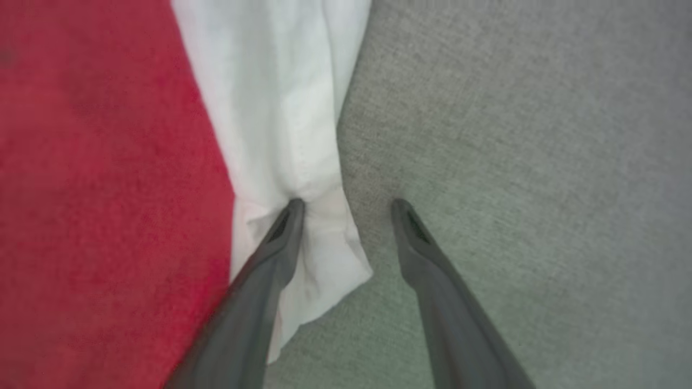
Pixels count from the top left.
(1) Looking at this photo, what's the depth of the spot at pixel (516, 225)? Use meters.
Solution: Maybe 0.095 meters.
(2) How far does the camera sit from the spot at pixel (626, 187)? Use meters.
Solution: Maybe 0.100 meters.
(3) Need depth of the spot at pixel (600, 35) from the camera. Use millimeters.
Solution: Approximately 90 millimeters.
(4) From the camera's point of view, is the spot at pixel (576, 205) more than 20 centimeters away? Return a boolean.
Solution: False
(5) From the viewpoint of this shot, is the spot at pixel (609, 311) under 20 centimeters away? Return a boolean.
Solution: True
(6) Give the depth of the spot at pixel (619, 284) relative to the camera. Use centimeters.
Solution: Roughly 10.5 centimeters.
